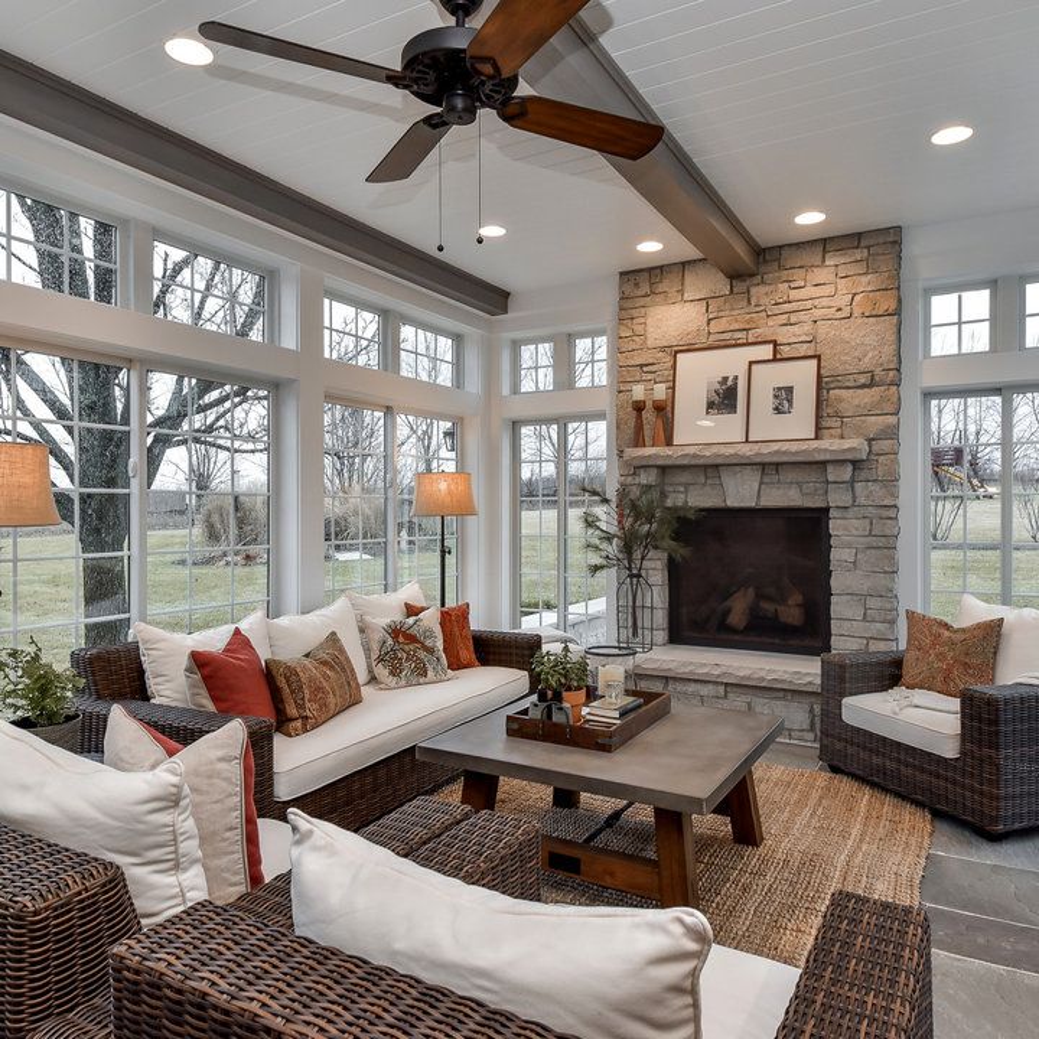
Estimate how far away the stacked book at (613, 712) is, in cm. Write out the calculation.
Edges: (582, 713), (642, 705)
True size ≈ 22.6 cm
Size in the image = sqrt((642 - 582)^2 + (713 - 705)^2) = 61 px
Focal length ≈ 790 px
Depth = focal length * true size / size in the image = 790 * 22.6 / 61 = 292.7 cm
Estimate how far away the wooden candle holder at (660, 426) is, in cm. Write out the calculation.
Edges: (660, 400), (660, 447)
True size ≈ 30.9 cm
Size in the image = 447 - 400 = 47 px
Depth = focal length * true size / size in the image = 790 * 30.9 / 47 = 519.4 cm
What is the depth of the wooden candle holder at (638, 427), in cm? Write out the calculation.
Edges: (639, 400), (639, 448)
True size ≈ 31.5 cm
Size in the image = 448 - 400 = 48 px
Depth = focal length * true size / size in the image = 790 * 31.5 / 48 = 518.4 cm
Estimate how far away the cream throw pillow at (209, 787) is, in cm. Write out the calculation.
Edges: (224, 723), (224, 903)
True size ≈ 34.7 cm
Size in the image = 903 - 723 = 180 px
Depth = focal length * true size / size in the image = 790 * 34.7 / 180 = 152.3 cm
